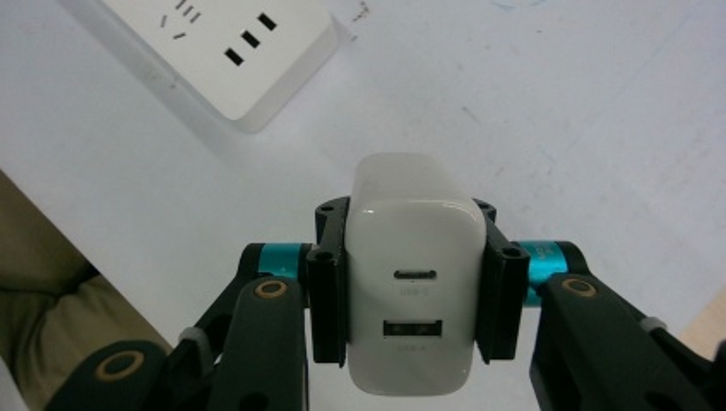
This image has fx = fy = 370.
Input: Tell me whether the white USB charger near (413, 278) is closer to the camera than the power strip near (225, 55).
Output: Yes.
Input: Need depth of pixel (446, 91) from the camera. Tell me briefly.
Output: Roughly 23.5 cm from the viewpoint.
Input: Is pixel (41, 180) more remote from the camera than pixel (278, 252)?
Output: Yes.
Input: Tell me which of pixel (172, 156) and pixel (408, 221) is more distant from the lens. Tell me briefly.
Output: My answer is pixel (172, 156).
Input: In terms of depth, which comes first from the camera: pixel (617, 100) or pixel (668, 339)? Tell me briefly.
Output: Should be pixel (668, 339).
Input: Please compute the straight-line distance between the white USB charger near (413, 278) and the power strip near (225, 55). Tell me briefly.
Output: Looks like 19.0 cm.
